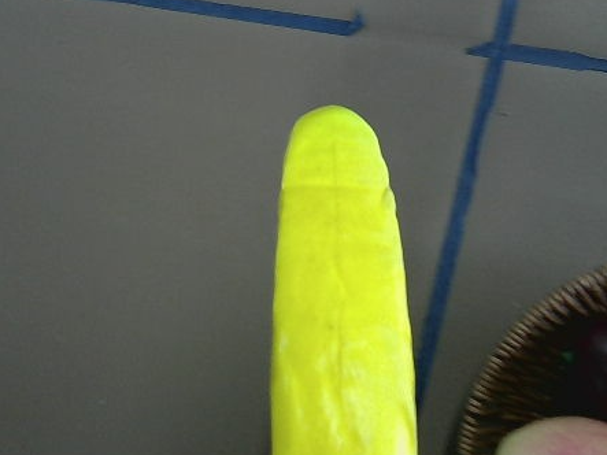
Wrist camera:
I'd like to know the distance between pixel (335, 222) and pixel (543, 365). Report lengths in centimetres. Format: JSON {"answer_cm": 23.3}
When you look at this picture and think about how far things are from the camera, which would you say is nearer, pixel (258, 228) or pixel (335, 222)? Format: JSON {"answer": "pixel (335, 222)"}
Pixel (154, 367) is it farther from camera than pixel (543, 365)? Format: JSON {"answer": true}
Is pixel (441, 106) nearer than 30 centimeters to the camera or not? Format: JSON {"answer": false}
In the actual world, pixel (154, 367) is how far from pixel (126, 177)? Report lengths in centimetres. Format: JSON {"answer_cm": 13.9}
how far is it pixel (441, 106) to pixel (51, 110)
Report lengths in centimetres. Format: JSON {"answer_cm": 30.0}
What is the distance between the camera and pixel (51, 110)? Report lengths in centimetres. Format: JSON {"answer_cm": 48.8}
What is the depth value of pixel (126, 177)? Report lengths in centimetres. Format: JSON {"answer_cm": 46.3}
